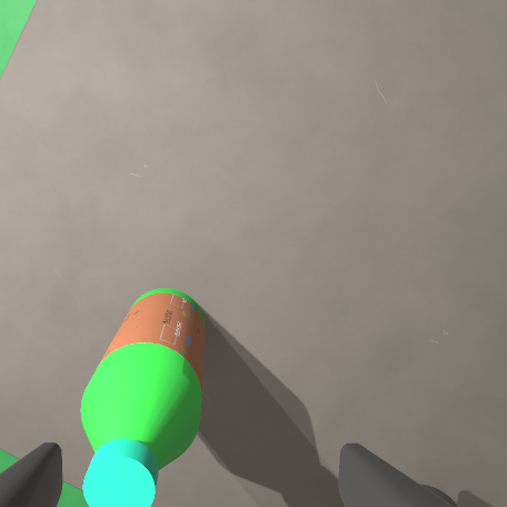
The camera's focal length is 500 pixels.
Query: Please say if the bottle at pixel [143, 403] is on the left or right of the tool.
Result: Left
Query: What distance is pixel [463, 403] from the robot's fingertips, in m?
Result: Around 0.377 metres
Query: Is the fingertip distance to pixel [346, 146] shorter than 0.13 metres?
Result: Nope
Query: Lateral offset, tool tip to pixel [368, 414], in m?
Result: Right by 0.145 metres
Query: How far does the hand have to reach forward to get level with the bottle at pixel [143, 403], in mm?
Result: Around 116 millimetres
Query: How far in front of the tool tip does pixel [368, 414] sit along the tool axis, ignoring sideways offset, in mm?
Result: Around 281 millimetres
